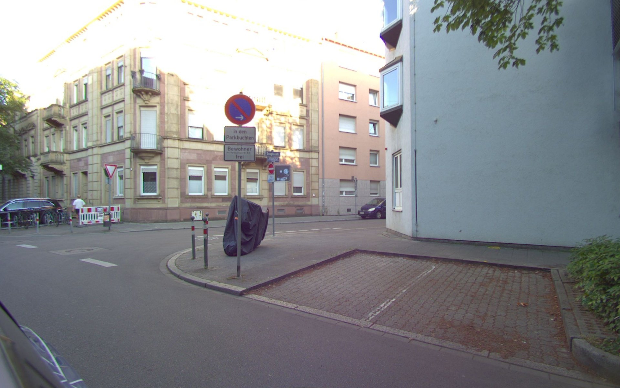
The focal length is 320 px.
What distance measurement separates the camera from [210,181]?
21.4 metres

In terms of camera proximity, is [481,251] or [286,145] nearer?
[481,251]

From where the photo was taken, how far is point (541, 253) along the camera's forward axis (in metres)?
7.80

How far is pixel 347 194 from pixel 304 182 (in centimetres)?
463

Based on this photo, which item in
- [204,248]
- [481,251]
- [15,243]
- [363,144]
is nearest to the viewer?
[481,251]

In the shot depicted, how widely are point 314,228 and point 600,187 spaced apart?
38.9ft

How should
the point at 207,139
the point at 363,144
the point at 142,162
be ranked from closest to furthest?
the point at 142,162 < the point at 207,139 < the point at 363,144

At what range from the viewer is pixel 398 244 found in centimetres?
924

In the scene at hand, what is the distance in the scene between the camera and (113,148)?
70.3 feet

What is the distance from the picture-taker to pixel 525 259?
703cm

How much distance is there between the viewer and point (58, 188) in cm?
2644

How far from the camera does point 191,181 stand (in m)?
23.4

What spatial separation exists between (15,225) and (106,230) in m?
5.34

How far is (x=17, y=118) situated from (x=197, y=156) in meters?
26.9

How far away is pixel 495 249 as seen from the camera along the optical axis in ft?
27.5

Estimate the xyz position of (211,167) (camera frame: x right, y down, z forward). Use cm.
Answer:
(-622, -163, 2153)

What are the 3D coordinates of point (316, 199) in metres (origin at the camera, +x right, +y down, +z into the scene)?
(0.94, 0.54, 25.87)

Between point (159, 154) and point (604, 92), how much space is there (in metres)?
20.1

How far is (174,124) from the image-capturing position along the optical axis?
20147 millimetres

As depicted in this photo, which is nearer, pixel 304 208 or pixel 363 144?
pixel 304 208

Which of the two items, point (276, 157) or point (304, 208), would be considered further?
point (304, 208)

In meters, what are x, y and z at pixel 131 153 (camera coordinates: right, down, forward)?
(-10.70, -2.34, 19.88)

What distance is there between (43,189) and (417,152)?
32963 mm
